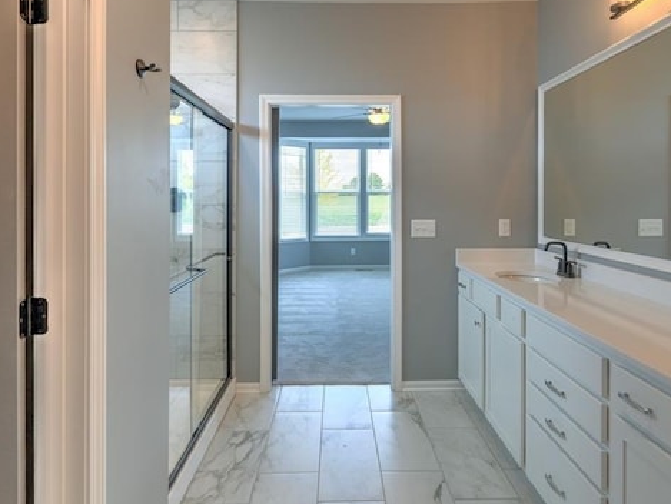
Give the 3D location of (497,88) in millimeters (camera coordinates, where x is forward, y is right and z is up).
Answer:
(3413, 1136, 1147)

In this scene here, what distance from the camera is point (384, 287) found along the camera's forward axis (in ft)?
27.8

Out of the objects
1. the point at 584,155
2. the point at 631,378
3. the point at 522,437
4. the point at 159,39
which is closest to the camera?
the point at 631,378

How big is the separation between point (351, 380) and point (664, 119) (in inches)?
106

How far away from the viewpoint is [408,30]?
136 inches

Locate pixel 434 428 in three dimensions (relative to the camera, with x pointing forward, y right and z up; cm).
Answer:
(293, 60, -106)

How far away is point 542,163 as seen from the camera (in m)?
3.33

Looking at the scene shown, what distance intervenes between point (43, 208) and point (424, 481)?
6.56 feet

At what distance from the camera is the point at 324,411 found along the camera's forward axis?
322 cm

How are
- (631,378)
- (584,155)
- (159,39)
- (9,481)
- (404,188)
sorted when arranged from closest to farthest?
(9,481) → (631,378) → (159,39) → (584,155) → (404,188)

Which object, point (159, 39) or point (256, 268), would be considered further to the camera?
point (256, 268)

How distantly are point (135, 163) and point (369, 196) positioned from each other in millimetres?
9114

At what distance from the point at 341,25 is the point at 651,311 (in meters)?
2.70

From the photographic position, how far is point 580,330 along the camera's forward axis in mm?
1637

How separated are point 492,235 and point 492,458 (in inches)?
61.2

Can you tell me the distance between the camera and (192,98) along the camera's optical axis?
2.59 meters

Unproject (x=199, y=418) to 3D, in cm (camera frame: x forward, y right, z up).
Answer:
(280, -74, -92)

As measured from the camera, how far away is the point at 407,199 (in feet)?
11.5

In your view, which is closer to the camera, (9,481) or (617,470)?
(9,481)

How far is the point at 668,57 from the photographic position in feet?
6.55

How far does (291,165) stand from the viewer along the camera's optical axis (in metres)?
9.83

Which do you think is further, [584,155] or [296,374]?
[296,374]

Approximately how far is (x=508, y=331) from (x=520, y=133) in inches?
64.9
